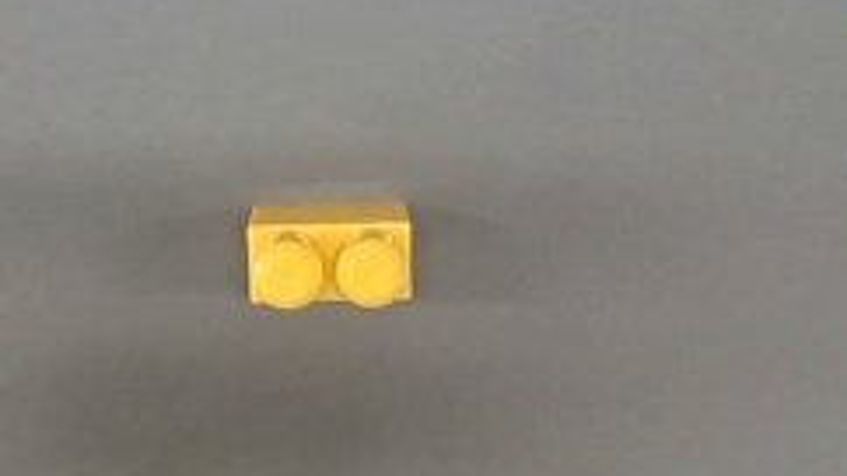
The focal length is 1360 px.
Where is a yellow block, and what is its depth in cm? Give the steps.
Location: (316, 253)
Opposite edges: (250, 255), (411, 255)
Size in pixels = 411 − 250 = 161 px
Real size ≈ 6.1 cm
Distance from the camera = focal length × real size / size in pixels = 1360 × 6.1 / 161 = 51.5 cm
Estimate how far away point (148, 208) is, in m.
0.55
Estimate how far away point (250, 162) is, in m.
0.55
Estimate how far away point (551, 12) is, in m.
0.53
